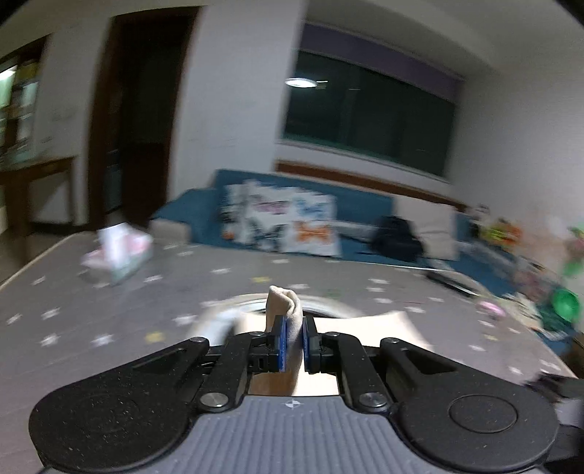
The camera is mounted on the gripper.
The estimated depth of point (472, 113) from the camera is 7.5 ft.
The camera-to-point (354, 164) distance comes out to 8.1 ft.
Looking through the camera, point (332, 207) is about 5.9 ft away.
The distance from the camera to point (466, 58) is 6.2 ft.
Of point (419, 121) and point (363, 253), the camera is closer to point (363, 253).
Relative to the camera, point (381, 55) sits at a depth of 7.3 ft.
